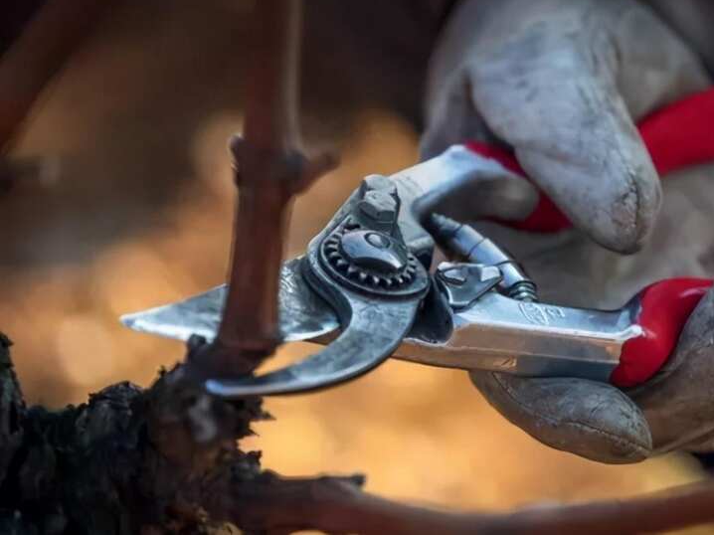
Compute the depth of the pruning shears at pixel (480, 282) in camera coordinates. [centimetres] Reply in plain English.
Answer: Along the camera's viewing axis, the pruning shears at pixel (480, 282) is 51.1 cm out.
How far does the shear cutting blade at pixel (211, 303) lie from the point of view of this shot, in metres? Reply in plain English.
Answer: Relative to the camera, the shear cutting blade at pixel (211, 303) sits at a depth of 0.450 m.
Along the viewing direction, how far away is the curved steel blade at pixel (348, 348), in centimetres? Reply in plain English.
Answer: From the viewpoint of this photo, the curved steel blade at pixel (348, 348) is 45.2 cm away.
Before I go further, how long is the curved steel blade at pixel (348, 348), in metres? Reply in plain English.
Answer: End to end, the curved steel blade at pixel (348, 348) spans about 0.061 m.
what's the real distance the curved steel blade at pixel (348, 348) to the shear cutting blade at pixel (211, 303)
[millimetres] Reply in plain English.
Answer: The distance of the curved steel blade at pixel (348, 348) from the shear cutting blade at pixel (211, 303) is about 37 mm.
